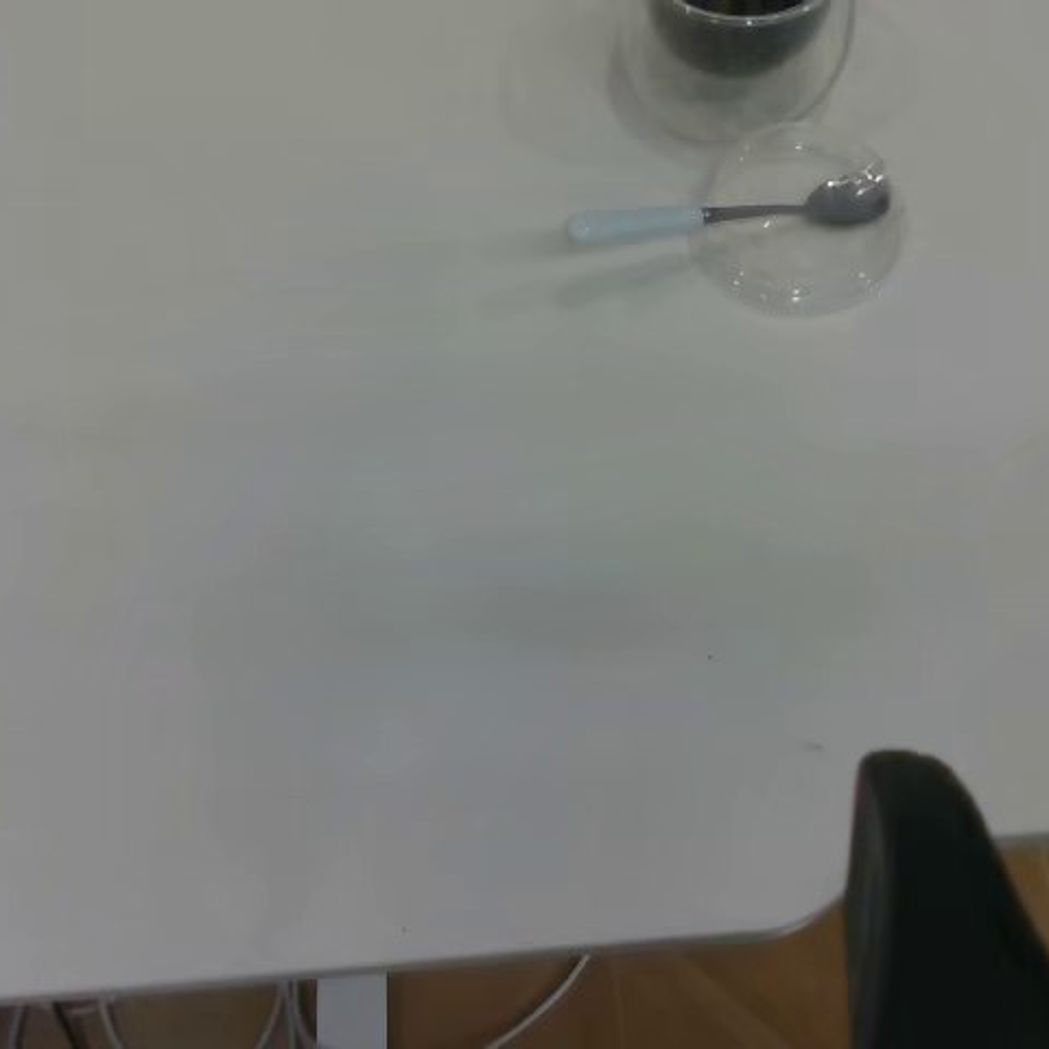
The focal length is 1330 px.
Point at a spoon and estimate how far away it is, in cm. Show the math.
Pixel: (857, 197)
Edge pixels: (573, 240), (890, 193)
Span in the image = √((890 - 573)² + (240 - 193)²) = 320 px
True span ≈ 13.7 cm
Distance = focal length · true span / span in the image = 1330 · 13.7 / 320 = 56.9 cm
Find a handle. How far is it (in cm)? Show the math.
Pixel: (643, 224)
Edge pixels: (567, 230), (702, 221)
Span in the image = √((702 - 567)² + (230 - 221)²) = 135 px
True span ≈ 5.8 cm
Distance = focal length · true span / span in the image = 1330 · 5.8 / 135 = 57.1 cm
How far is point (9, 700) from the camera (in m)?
0.49
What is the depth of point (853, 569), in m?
0.51
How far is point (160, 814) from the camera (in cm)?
47.0
